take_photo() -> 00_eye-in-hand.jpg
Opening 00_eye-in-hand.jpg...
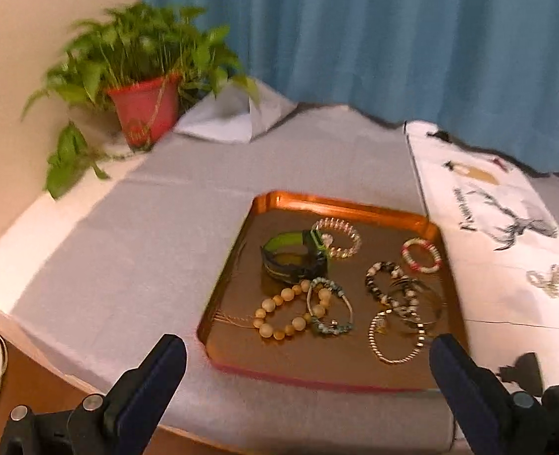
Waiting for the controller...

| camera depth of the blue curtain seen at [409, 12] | 48 centimetres |
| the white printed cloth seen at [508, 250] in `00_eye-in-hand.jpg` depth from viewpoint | 36 centimetres |
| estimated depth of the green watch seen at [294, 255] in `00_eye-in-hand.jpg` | 33 centimetres |
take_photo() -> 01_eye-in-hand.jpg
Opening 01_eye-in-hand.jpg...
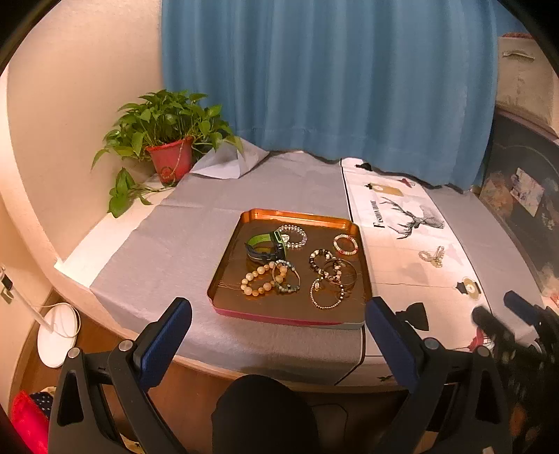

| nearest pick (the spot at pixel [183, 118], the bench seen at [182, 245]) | The bench seen at [182, 245] |
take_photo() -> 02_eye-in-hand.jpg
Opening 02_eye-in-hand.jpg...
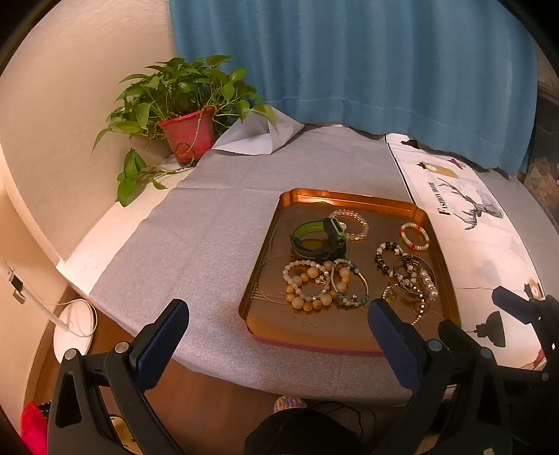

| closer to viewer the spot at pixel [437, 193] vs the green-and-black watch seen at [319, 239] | The green-and-black watch seen at [319, 239] |
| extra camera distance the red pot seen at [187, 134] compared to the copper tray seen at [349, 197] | 10 centimetres |
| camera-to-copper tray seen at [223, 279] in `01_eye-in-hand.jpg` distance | 35 centimetres |
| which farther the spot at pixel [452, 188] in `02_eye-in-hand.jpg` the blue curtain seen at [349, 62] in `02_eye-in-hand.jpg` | The blue curtain seen at [349, 62] in `02_eye-in-hand.jpg` |
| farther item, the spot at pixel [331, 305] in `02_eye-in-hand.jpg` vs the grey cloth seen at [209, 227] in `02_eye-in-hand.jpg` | The grey cloth seen at [209, 227] in `02_eye-in-hand.jpg` |
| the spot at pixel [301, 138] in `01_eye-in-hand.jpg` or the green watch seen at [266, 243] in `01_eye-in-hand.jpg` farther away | The spot at pixel [301, 138] in `01_eye-in-hand.jpg` |
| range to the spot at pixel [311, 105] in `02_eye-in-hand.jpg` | 56 centimetres |
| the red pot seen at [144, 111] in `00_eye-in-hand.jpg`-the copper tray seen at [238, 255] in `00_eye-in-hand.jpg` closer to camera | The copper tray |
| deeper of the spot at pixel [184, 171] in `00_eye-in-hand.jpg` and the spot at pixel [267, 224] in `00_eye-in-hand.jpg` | The spot at pixel [184, 171] in `00_eye-in-hand.jpg` |
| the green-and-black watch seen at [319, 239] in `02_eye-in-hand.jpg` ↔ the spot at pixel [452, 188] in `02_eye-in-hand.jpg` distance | 39 centimetres |
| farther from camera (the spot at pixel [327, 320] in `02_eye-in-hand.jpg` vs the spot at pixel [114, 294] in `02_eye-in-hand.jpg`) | The spot at pixel [114, 294] in `02_eye-in-hand.jpg` |
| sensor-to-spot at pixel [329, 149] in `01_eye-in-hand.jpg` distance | 69 centimetres |
